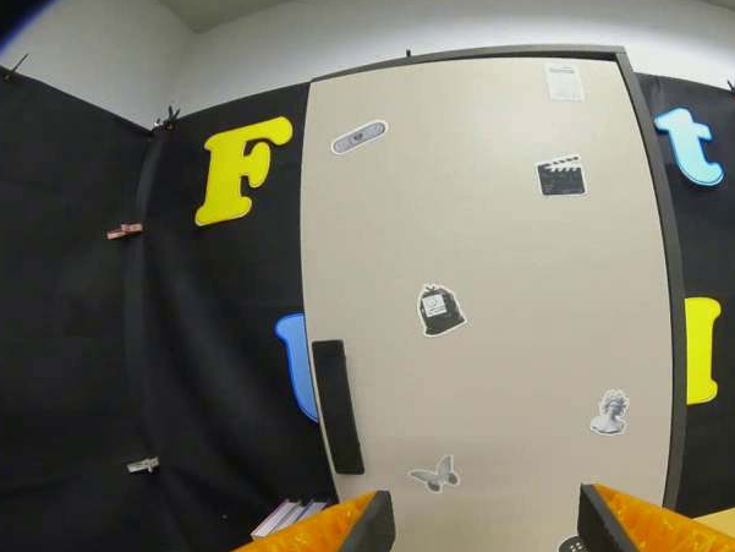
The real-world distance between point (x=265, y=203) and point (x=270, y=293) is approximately 25.5 centimeters.
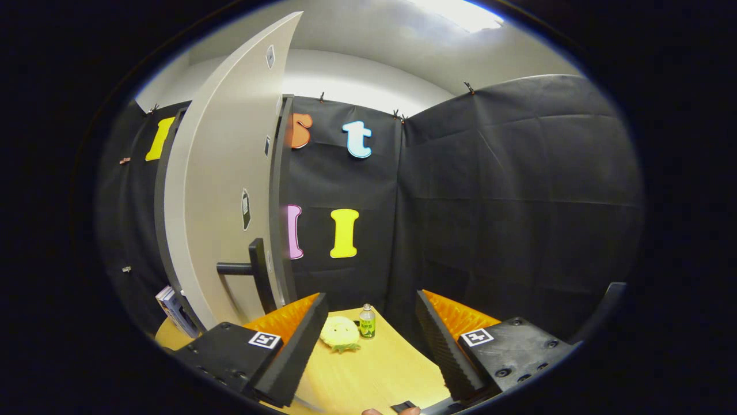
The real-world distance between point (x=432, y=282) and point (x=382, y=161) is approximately 85.1 centimeters.
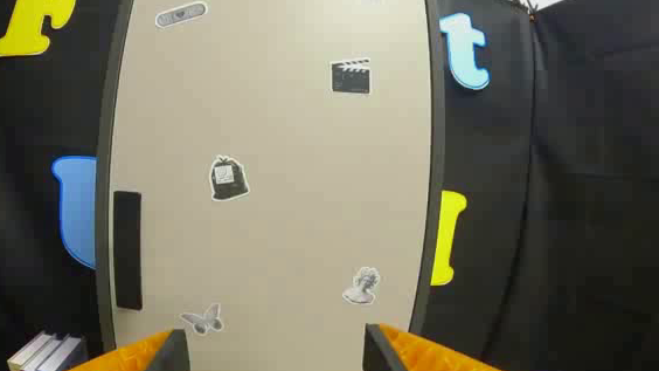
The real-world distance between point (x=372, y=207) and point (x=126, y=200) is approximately 27.1 centimeters.
